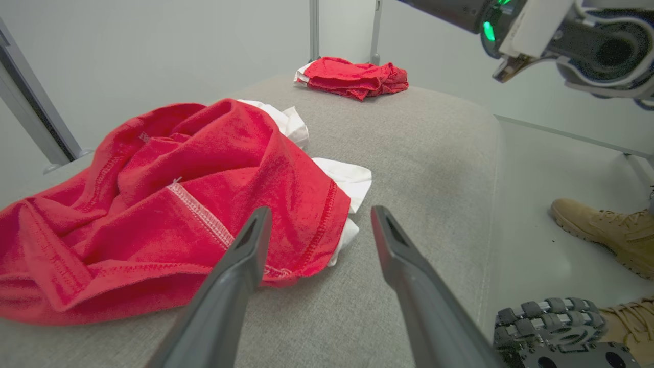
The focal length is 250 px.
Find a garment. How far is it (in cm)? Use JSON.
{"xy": [357, 81], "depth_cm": 45.6}
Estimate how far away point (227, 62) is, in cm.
76.7
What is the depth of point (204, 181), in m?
0.167
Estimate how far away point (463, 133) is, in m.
0.392
